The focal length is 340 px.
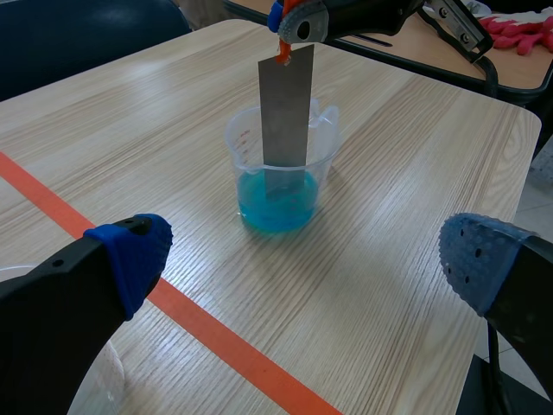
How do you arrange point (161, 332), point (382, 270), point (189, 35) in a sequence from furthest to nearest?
point (189, 35) → point (382, 270) → point (161, 332)

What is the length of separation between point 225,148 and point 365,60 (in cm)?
34.3

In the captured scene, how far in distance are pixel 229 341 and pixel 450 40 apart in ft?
2.273

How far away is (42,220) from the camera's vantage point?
0.319 metres

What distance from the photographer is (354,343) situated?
0.822 ft

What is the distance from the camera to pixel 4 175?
35.7 centimetres

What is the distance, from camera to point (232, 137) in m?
0.285

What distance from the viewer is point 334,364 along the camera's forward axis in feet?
0.789

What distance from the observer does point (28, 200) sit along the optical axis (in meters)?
0.336

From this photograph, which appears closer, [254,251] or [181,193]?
[254,251]

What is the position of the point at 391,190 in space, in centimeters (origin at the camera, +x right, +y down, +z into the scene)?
(12.1, -2.5, 36.5)

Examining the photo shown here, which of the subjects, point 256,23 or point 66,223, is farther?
point 256,23

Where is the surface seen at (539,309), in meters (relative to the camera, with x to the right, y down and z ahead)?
(0.060, 0.022, 0.077)

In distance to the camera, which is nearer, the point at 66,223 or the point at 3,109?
the point at 66,223

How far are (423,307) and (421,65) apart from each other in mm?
474

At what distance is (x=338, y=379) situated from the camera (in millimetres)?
234

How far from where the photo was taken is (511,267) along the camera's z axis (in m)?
0.083

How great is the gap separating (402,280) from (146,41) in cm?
58.9

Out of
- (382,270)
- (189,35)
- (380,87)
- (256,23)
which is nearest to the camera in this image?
(382,270)

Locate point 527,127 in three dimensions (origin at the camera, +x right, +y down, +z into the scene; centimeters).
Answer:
(34.5, -12.1, 46.6)

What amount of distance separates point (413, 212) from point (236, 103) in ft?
0.918

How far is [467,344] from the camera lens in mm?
254

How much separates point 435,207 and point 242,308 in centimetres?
22.4
